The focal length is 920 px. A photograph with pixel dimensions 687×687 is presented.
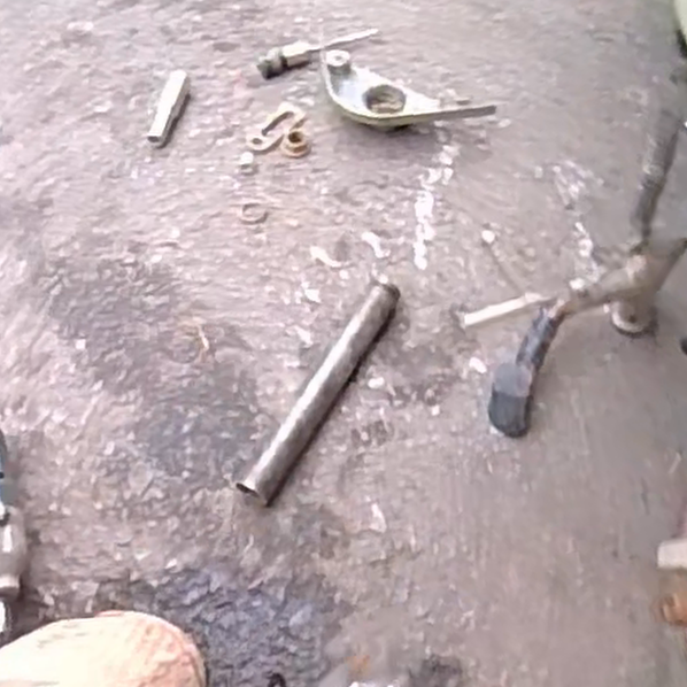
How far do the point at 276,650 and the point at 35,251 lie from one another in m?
0.388

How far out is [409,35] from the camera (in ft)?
2.933

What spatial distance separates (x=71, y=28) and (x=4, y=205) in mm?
228

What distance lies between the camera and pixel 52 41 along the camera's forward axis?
2.934 feet

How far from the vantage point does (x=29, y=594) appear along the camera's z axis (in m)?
0.627

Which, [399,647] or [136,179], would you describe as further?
[136,179]

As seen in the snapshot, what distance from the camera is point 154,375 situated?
713mm

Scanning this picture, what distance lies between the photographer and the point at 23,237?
0.779m

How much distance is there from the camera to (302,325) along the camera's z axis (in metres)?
0.727

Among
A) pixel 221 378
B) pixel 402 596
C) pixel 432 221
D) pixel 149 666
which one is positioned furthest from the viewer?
pixel 432 221

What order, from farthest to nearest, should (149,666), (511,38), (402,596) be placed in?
(511,38) → (402,596) → (149,666)

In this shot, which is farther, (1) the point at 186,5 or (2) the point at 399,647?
(1) the point at 186,5

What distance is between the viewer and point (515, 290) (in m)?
0.737

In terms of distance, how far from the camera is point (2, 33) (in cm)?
90.1

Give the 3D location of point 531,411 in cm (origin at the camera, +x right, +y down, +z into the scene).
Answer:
(13.6, 4.9, 68.2)

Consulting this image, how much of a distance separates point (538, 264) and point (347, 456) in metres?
0.225

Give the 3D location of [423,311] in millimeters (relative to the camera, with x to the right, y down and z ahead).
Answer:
(63, -26, 735)

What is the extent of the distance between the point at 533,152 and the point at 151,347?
1.235ft

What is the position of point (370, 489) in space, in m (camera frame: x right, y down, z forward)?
(0.019, 0.103, 0.662)

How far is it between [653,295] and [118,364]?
1.357ft

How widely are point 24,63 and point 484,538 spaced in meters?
0.628

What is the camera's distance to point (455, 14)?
2.984ft

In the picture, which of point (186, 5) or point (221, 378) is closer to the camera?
point (221, 378)
